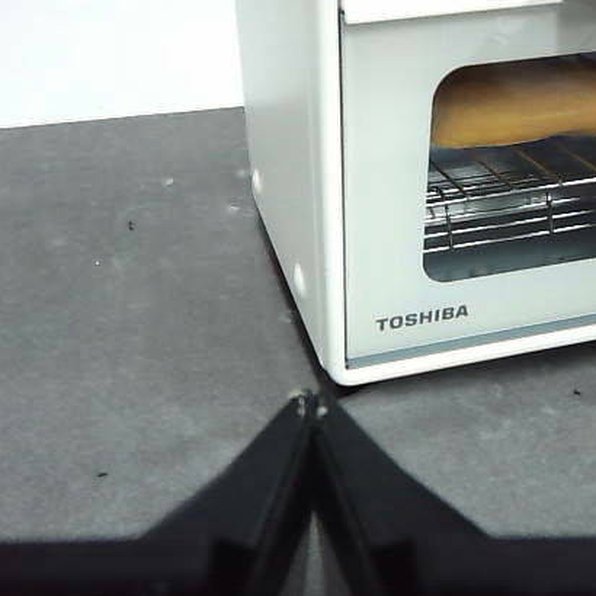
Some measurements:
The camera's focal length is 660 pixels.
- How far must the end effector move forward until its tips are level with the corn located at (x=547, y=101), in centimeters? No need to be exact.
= 24
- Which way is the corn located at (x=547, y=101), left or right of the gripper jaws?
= right
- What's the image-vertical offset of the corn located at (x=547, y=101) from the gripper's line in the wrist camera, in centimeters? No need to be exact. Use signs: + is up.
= +4
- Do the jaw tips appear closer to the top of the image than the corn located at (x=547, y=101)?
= no
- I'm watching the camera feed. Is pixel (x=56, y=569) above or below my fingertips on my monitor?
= below
